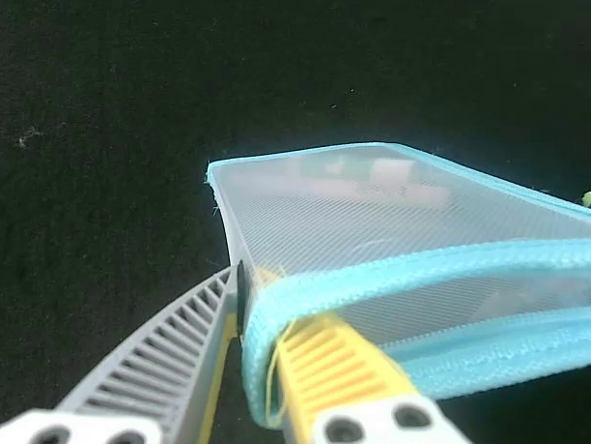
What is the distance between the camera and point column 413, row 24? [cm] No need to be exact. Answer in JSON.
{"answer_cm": 38}

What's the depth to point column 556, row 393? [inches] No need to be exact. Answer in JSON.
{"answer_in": 10}

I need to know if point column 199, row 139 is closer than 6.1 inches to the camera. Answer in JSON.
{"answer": false}

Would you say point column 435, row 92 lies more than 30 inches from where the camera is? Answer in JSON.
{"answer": false}

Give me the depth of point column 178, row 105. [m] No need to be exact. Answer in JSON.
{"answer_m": 0.35}

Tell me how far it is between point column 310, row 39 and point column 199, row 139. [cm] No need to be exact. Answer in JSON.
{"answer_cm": 14}

